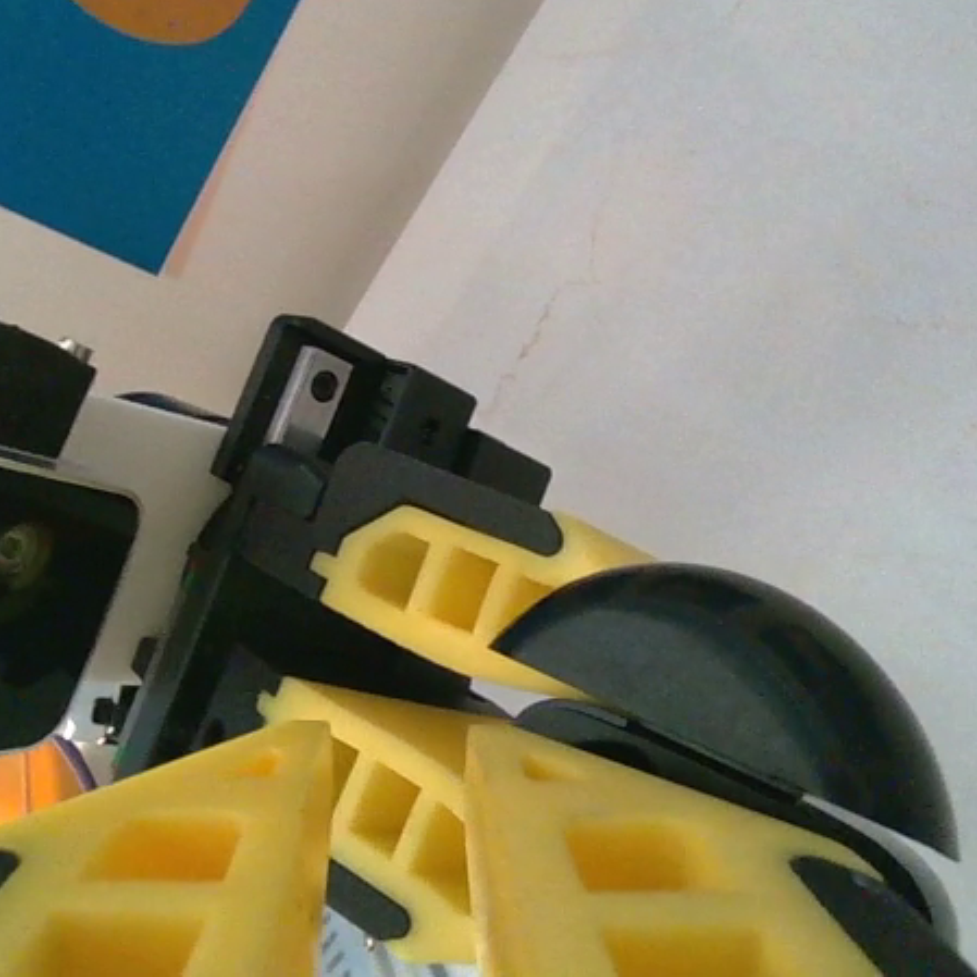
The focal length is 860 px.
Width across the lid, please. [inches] 0.7 inches
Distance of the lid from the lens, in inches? 3.1 inches
